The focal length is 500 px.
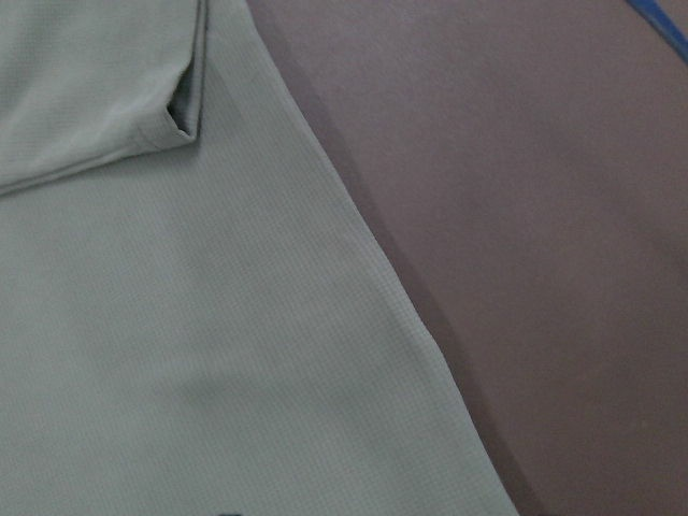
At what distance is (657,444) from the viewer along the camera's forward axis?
0.576ft

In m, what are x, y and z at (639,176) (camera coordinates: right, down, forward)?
(0.113, -0.031, 0.191)

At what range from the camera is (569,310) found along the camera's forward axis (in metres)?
0.19

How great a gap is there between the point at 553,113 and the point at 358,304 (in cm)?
11.1

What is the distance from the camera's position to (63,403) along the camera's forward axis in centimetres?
23.2

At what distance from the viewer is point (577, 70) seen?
202mm

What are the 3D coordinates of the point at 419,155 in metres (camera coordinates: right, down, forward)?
(0.032, -0.043, 0.212)

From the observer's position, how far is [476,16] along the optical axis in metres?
0.22

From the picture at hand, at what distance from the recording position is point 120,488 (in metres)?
0.22

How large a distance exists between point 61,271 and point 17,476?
0.10 metres

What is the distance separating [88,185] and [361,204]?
139 mm

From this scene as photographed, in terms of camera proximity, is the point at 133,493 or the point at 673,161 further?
the point at 133,493

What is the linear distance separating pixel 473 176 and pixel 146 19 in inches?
7.17

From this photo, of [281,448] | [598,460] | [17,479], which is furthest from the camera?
[17,479]

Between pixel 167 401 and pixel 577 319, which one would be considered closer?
pixel 577 319

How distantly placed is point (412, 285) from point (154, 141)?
0.14 metres

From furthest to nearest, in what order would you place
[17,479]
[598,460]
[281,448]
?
1. [17,479]
2. [281,448]
3. [598,460]

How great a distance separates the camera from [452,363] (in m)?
0.20

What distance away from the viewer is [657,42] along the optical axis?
0.645ft

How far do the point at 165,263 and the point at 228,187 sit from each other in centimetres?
4.6

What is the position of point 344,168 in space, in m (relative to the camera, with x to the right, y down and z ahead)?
(0.000, -0.039, 0.219)

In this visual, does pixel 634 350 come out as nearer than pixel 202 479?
Yes

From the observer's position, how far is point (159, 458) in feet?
0.71
